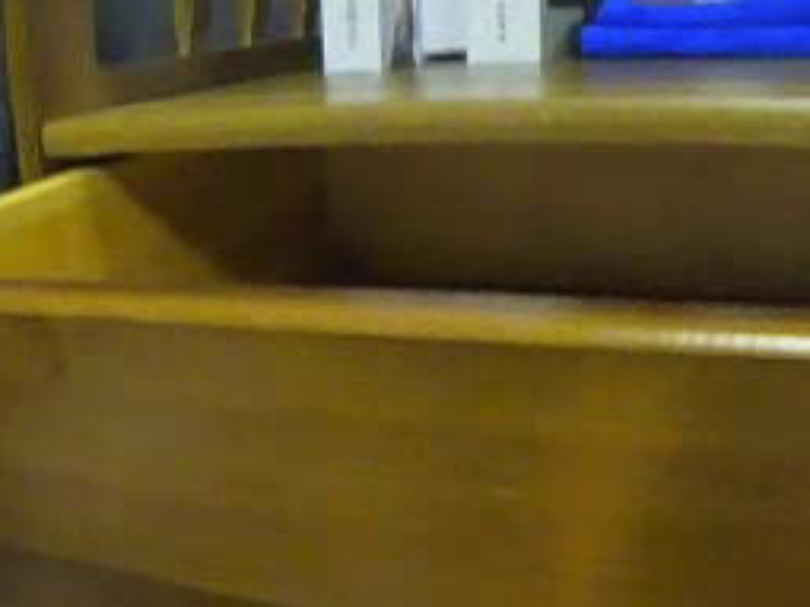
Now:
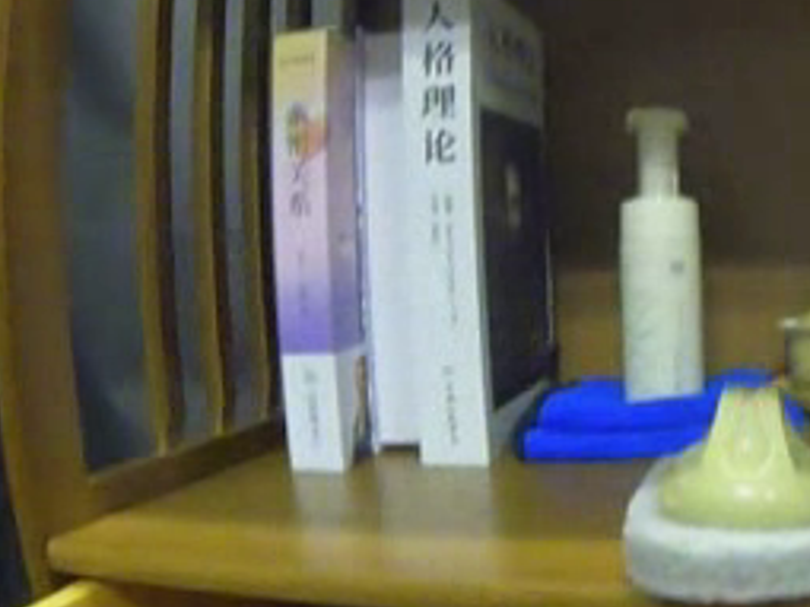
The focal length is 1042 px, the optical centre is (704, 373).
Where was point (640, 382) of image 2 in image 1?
out of view
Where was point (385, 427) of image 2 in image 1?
[429, 33]
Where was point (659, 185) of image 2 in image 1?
out of view
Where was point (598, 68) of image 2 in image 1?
out of view
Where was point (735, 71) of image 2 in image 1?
out of view
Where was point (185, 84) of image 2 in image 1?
out of view
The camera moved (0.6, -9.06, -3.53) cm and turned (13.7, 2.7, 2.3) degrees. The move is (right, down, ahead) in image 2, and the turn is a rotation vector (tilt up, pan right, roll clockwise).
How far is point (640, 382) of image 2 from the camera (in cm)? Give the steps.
Same point in image 1: out of view, so can't triangulate
Depth by eye: about 56.0 cm
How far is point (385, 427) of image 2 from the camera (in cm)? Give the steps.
Same point in image 1: (429, 33)
Lens distortion: too large to triangulate
Depth by eye: about 51.6 cm
